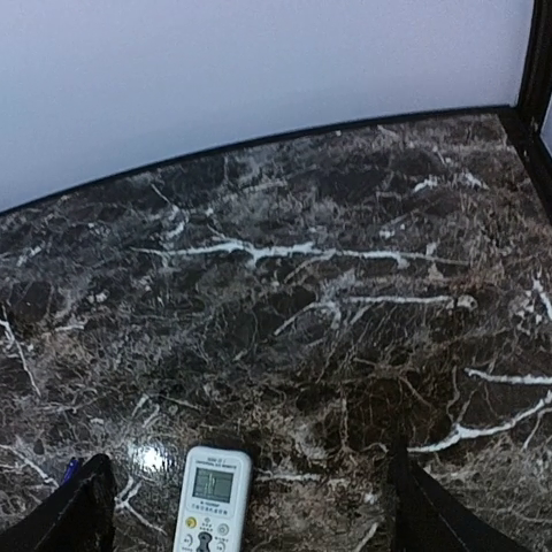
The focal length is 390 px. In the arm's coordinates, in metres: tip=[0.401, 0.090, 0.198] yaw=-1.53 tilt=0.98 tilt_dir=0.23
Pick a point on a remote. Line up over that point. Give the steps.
Remote: at (213, 508)
Spot straight below the gripper: (321, 475)
Gap right in the picture ≈ -0.074 m
Gap up in the picture ≈ -0.024 m
Picture right, in the arm's axes = (cos(yaw), sin(yaw)) = (cos(-1.53), sin(-1.53)) = (0.041, -0.999)
Picture up, in the arm's axes = (-sin(yaw), cos(yaw)) = (0.999, 0.041)
Move = gap right × picture right + gap up × picture up = -0.074 × (0.041, -0.999) + (-0.024) × (0.999, 0.041) = (-0.027, 0.073) m
Target = tip + move = (0.401, 0.090) + (-0.027, 0.073) = (0.374, 0.163) m
Length of the move = √((-0.027)² + 0.073²) = 0.078 m
Lined up before moving (within 0.02 m)? 0.078 ≥ 0.02, so no
